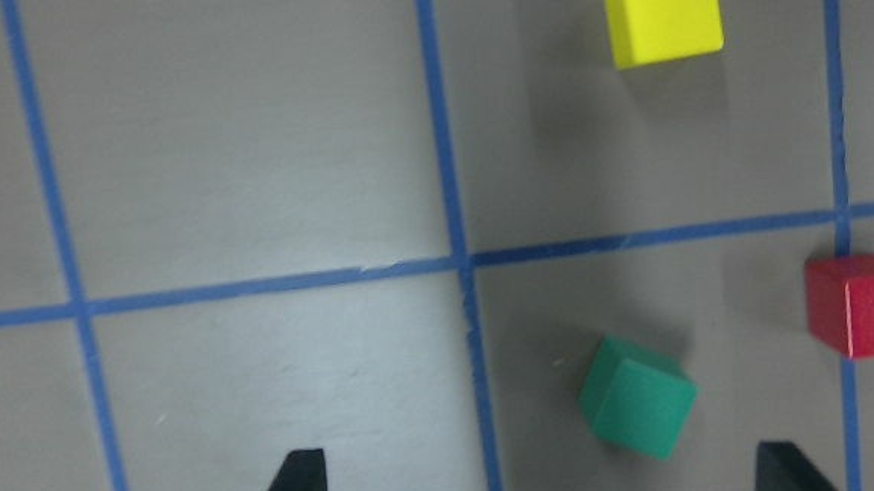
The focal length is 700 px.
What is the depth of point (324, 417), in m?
0.478
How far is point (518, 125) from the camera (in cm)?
45.7
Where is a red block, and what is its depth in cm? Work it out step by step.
Location: (865, 297)
Edge pixels: (863, 255), (869, 354)
Size in pixels = √((869 - 863)² + (354 - 255)²) = 99 px
True size ≈ 6.7 cm
Distance = focal length · true size / size in pixels = 700 · 6.7 / 99 = 47.4 cm
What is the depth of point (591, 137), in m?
0.460
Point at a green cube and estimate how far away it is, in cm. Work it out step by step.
Location: (636, 396)
Edge pixels: (587, 379), (684, 418)
Size in pixels = √((684 - 587)² + (418 - 379)²) = 105 px
True size ≈ 6.5 cm
Distance = focal length · true size / size in pixels = 700 · 6.5 / 105 = 43.3 cm
